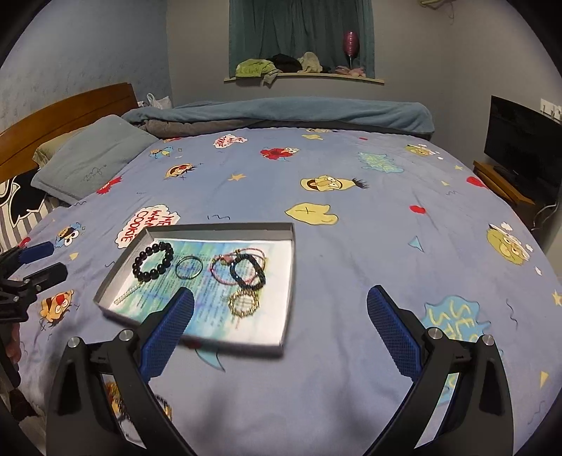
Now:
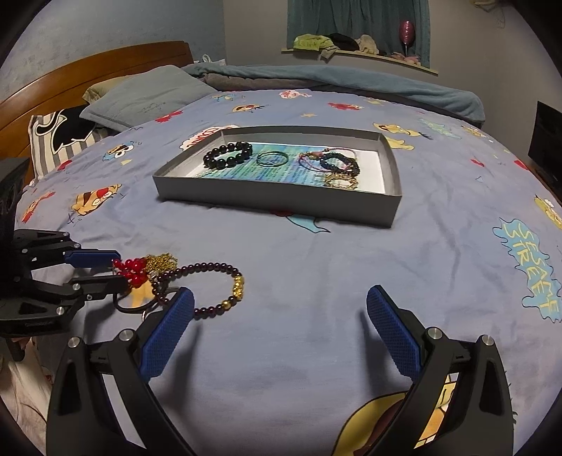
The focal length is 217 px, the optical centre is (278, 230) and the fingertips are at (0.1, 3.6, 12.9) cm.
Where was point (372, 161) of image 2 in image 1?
[283, 259]
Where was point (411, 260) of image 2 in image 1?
[293, 394]
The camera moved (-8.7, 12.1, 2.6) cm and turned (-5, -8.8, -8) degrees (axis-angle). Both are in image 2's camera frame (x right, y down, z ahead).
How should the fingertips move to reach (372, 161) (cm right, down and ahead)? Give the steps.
Same point in image 1: (283, 259)
Lens distortion: too large to triangulate
Depth ≈ 28.5 cm
Right of the camera ≈ 13.8 cm
Down from the camera ≈ -10.1 cm
From the fingertips = (right, down, depth) - fingertips = (13.8, -10.1, 28.5) - (0.1, 3.6, 12.9) = (13.7, -13.7, 15.6) cm
If I closed now, would that point be between the fingertips? no
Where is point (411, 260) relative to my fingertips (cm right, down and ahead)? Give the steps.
Same point in image 1: (293, 394)
Lens distortion: too large to triangulate
Depth ≈ 14.9 cm
Right of the camera ≈ 10.7 cm
Down from the camera ≈ 2.5 cm
From the fingertips = (right, down, depth) - fingertips = (10.7, 2.5, 14.9) - (0.1, 3.6, 12.9) = (10.6, -1.1, 2.0) cm
If I closed now, would that point be between the fingertips? no
